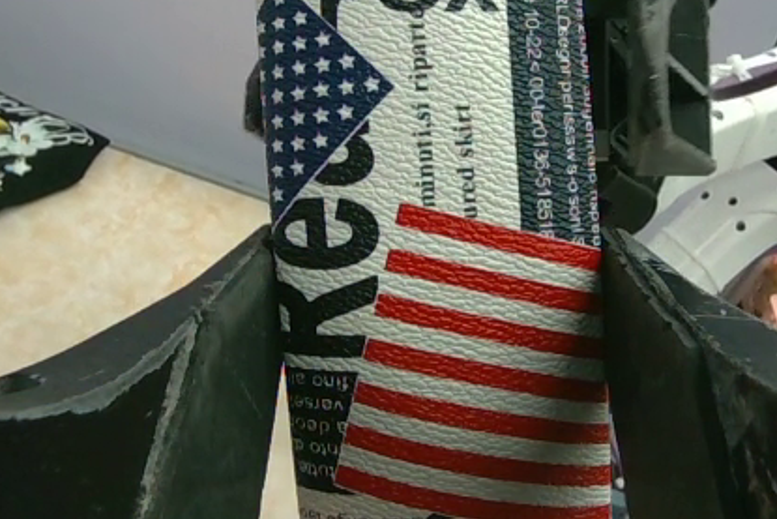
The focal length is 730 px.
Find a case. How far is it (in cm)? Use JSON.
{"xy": [424, 173], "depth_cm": 12.4}
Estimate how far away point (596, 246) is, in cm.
13.2
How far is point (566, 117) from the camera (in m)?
0.131
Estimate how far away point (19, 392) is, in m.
0.068
